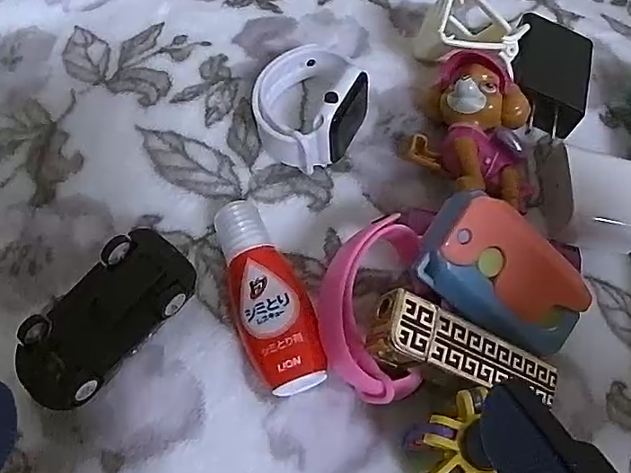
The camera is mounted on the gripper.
Seen through the back of a slide of this image, which side holds the black toy car, left or right?
A: right B: left
A

If the white smartwatch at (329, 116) were slid straight toward the black toy car, would it move left or right across the image?
A: left B: right
A

